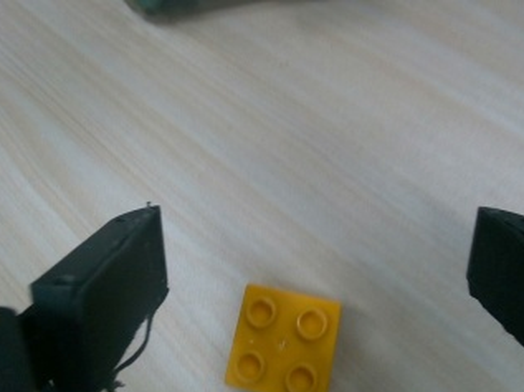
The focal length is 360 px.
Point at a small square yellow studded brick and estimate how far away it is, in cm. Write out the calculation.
Position in the image: (285, 348)
Edge pixels: (234, 334), (333, 354)
Size in the image = √((333 - 234)² + (354 - 334)²) = 101 px
Real size ≈ 3.1 cm
Distance = focal length × real size / size in the image = 360 × 3.1 / 101 = 11.0 cm
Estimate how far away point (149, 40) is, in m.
0.183
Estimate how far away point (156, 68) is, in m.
0.177
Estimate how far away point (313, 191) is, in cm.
14.5
